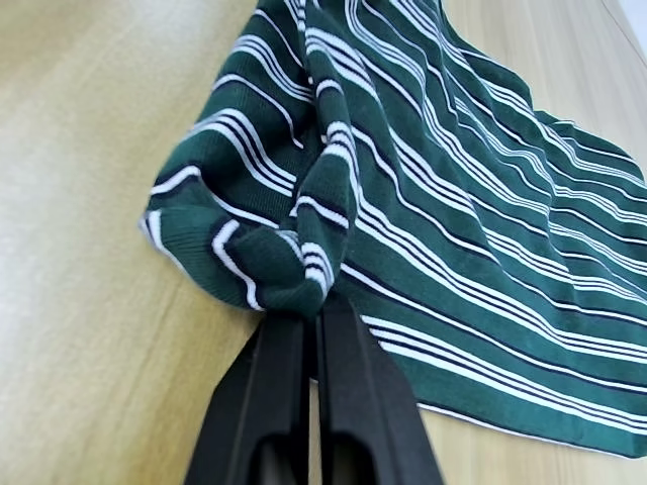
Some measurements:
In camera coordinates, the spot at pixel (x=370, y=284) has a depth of 0.106 meters.
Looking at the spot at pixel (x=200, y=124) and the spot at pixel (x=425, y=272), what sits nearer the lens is the spot at pixel (x=200, y=124).
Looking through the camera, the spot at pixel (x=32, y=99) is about 0.086 meters away.
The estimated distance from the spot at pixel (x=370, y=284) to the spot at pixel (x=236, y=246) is 0.050 meters.
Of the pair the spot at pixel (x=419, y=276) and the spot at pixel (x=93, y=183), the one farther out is the spot at pixel (x=419, y=276).
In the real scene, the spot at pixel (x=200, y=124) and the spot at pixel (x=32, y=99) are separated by 0.049 meters, point to point.
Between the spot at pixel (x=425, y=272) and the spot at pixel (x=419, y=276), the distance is 0.004 meters.
